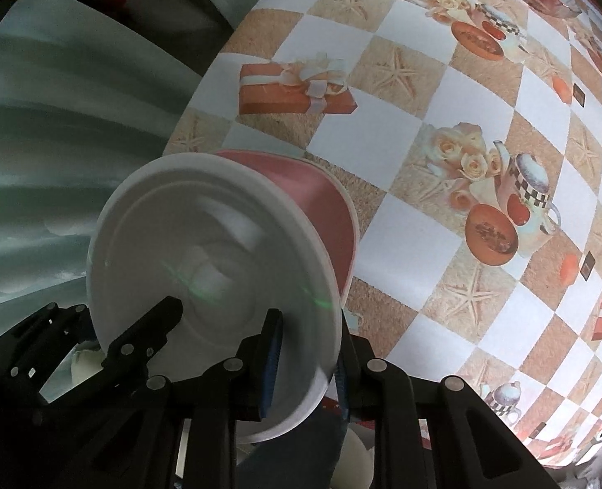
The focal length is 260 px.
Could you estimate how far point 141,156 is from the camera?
47.6 centimetres

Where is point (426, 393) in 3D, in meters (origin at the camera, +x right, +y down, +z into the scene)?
(0.041, 0.048, 0.066)

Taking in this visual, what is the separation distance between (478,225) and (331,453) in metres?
0.345

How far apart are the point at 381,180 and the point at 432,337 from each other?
0.105m

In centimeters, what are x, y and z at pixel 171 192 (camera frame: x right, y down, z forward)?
(-6.1, -2.5, 10.8)

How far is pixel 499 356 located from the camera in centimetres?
12.9

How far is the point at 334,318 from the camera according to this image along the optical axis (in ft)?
0.278

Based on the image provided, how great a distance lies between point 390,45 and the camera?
12.8cm

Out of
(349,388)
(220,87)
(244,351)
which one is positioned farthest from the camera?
(220,87)

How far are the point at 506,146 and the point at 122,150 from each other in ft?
1.972

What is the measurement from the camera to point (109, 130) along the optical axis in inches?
14.05

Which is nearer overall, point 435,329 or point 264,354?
point 264,354

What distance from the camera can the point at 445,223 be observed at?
13.5cm

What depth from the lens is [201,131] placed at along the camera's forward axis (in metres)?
0.165

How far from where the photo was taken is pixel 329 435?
0.305 m

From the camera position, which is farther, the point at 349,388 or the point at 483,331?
the point at 483,331

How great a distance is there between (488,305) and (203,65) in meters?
1.068

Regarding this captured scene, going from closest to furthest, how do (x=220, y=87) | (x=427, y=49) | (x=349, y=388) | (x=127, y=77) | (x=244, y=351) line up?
1. (x=349, y=388)
2. (x=244, y=351)
3. (x=427, y=49)
4. (x=220, y=87)
5. (x=127, y=77)

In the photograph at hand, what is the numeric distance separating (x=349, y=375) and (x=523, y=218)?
0.149 m

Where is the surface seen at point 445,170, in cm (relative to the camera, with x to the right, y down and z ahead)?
(8.6, -4.4, 13.1)

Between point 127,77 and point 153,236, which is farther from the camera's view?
point 127,77

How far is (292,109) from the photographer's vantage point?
0.149 metres

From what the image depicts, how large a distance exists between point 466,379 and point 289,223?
16.9 centimetres
